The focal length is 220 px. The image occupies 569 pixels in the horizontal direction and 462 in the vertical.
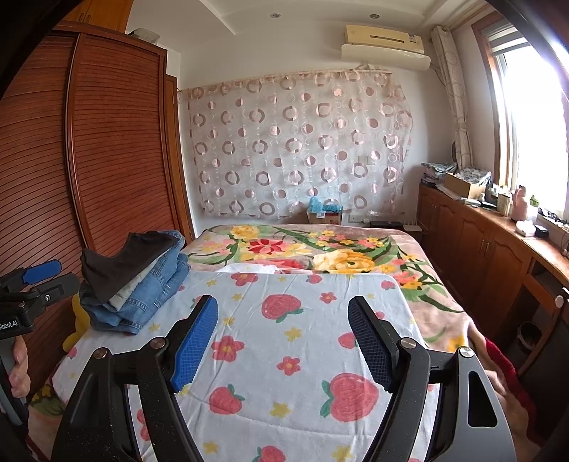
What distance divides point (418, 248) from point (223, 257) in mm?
1116

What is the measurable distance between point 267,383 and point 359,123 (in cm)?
207.6

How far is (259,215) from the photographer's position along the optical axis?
2251 millimetres

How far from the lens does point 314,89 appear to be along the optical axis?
166.0 cm

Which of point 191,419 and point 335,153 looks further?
point 335,153

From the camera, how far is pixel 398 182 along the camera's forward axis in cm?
183.9

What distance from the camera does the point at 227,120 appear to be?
1.898 meters

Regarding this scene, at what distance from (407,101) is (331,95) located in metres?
0.748

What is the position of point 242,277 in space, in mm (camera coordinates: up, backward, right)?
(-73, -489, -90)

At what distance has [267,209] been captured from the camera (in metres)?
2.213

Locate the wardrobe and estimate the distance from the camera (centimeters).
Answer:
(117, 149), 79.1 centimeters

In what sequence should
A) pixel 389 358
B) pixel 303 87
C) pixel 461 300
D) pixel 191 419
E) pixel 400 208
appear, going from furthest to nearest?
pixel 400 208
pixel 303 87
pixel 461 300
pixel 191 419
pixel 389 358

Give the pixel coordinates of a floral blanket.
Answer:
(312, 248)

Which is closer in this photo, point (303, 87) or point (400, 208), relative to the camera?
point (303, 87)

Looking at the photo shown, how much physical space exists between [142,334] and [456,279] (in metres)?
1.803

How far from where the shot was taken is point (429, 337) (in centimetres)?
53.1

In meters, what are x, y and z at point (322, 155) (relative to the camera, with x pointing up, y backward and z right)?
(0.827, -1.915, 0.369)

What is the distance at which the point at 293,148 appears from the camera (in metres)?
1.933

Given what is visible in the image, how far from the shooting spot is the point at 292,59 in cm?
155.9
